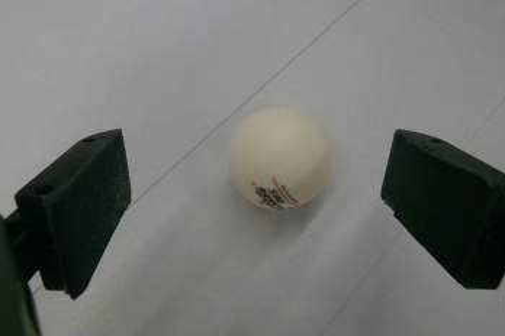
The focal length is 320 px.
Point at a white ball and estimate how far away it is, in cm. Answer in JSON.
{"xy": [280, 142], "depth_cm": 10.5}
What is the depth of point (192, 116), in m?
0.152
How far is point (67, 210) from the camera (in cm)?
6.8
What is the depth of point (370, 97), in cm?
15.7
